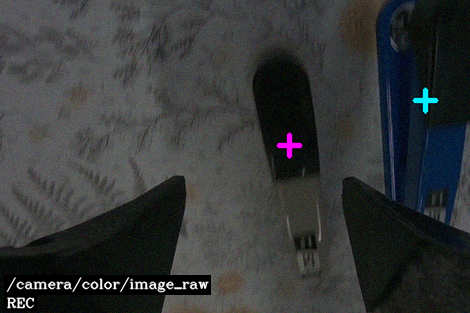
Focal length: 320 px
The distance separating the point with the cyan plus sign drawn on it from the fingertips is 9.2 centimetres.
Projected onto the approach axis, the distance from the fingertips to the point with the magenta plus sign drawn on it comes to 2.0 centimetres.
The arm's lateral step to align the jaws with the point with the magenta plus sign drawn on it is 1.3 centimetres to the right.
